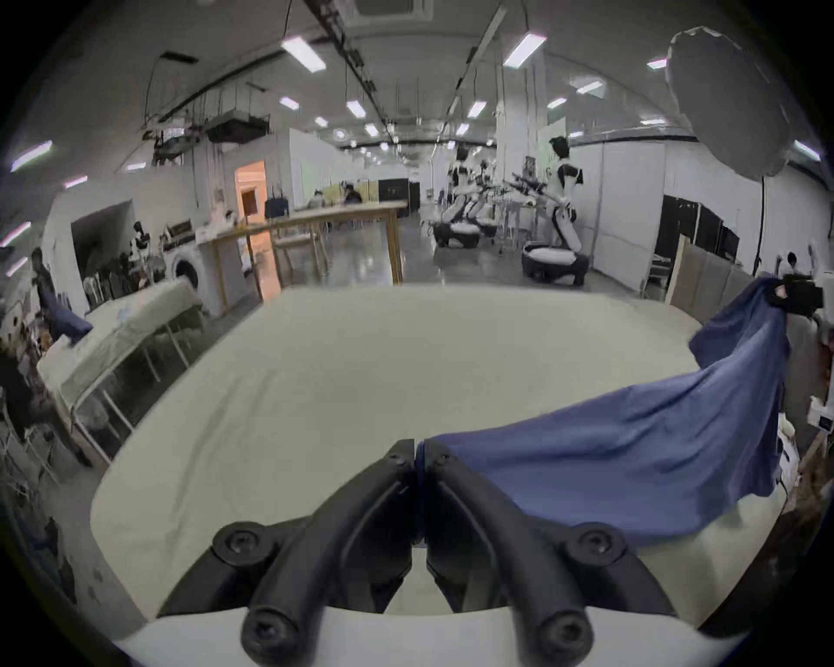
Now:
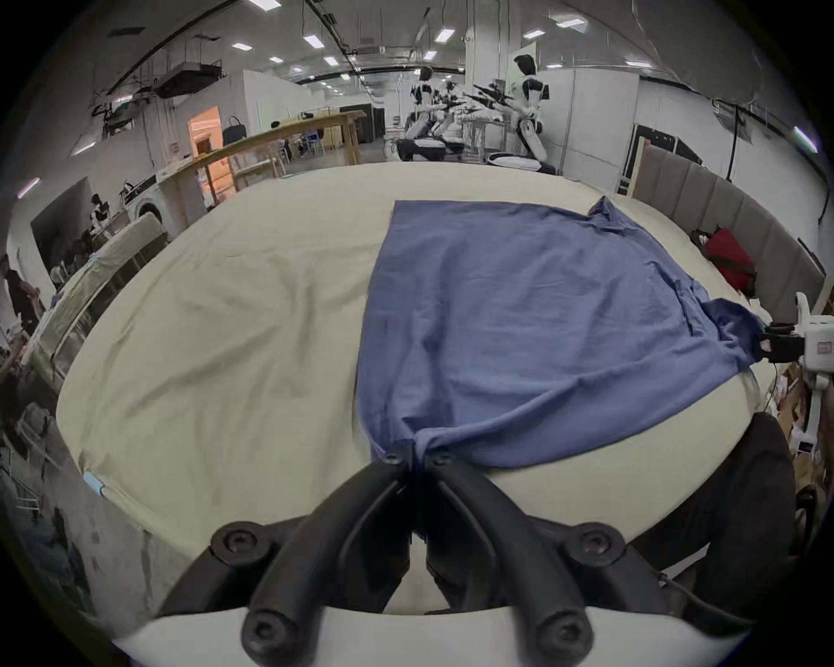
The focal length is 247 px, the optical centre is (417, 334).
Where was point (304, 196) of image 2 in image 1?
[356, 350]
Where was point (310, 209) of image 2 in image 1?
[368, 391]
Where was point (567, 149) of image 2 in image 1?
[598, 233]
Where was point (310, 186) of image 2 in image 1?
[360, 327]
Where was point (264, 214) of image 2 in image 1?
[313, 373]
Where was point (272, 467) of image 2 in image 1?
out of view
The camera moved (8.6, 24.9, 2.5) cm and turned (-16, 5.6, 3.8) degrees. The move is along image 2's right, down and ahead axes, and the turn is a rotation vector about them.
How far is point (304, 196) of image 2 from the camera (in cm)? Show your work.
Same point in image 1: (356, 350)
Lens distortion: too large to triangulate
Estimated depth: about 54.0 cm
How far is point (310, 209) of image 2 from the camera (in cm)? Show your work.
Same point in image 1: (368, 391)
Lens distortion: too large to triangulate
Estimated depth: about 44.7 cm
